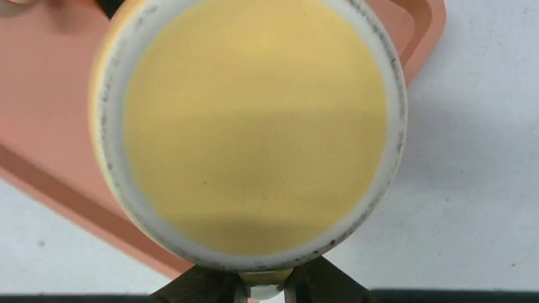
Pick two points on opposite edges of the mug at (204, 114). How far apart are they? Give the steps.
Physical size: about 7.0 cm
Edges: (90, 114), (406, 114)
Apparent size = 406 - 90 = 316 px
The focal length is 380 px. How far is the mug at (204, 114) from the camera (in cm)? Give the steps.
Depth = focal length * physical size / apparent size = 380 * 7.0 / 316 = 8.4 cm
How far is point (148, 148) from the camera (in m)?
0.081
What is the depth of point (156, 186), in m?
0.084
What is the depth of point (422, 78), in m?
0.233
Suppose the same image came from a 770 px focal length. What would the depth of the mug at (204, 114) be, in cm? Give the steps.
Depth = focal length * physical size / apparent size = 770 * 7.0 / 316 = 17.1 cm
